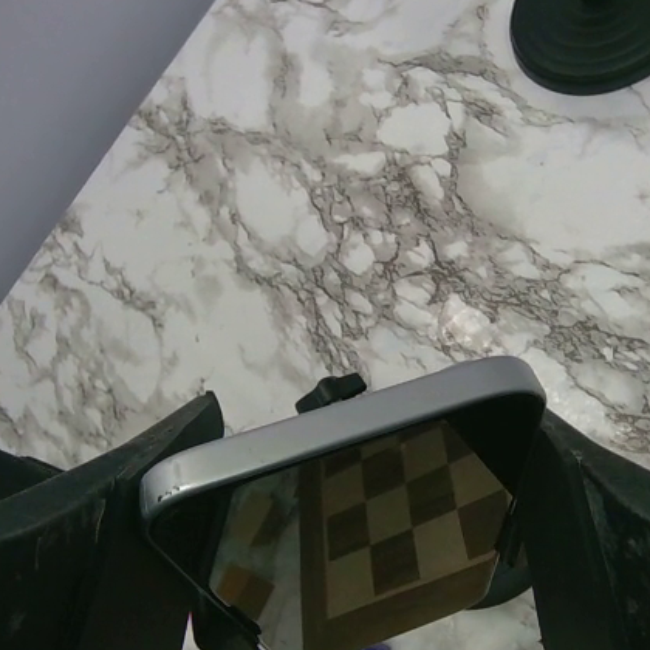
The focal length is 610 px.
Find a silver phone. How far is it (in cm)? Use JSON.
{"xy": [339, 523], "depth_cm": 11.8}
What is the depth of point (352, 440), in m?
0.099
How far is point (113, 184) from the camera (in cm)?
53.5
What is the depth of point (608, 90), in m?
0.367
